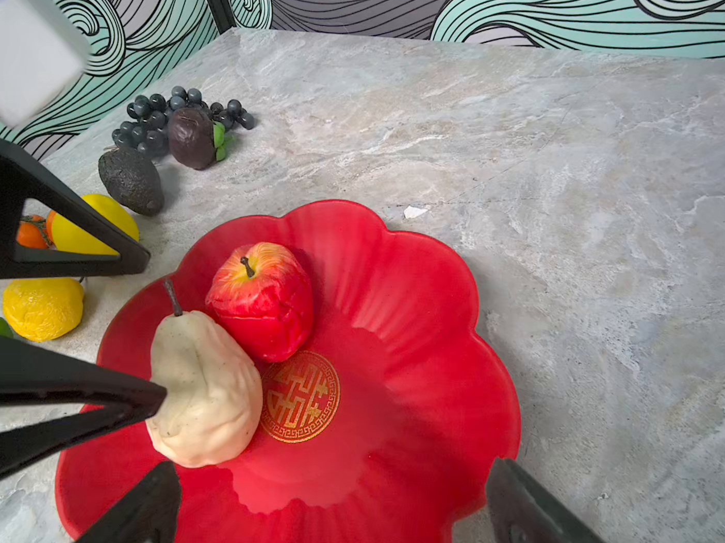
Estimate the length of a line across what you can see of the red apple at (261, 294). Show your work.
True span ≈ 7.1 cm
Opposite edges: (228, 259), (305, 339)
Span in pixels = √((305 - 228)² + (339 - 259)²) = 111 px
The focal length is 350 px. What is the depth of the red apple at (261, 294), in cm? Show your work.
Distance = focal length · true span / span in pixels = 350 · 7.1 / 111 = 22.4 cm
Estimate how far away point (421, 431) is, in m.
0.202
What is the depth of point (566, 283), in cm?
25.1
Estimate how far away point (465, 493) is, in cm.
15.4
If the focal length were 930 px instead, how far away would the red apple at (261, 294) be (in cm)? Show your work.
Distance = focal length · true span / span in pixels = 930 · 7.1 / 111 = 59.5 cm
